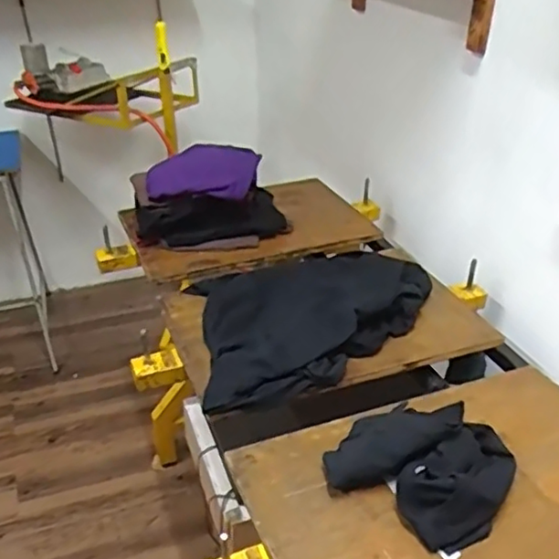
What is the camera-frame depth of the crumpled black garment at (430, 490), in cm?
92.1
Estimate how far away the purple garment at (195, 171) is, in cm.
153.7
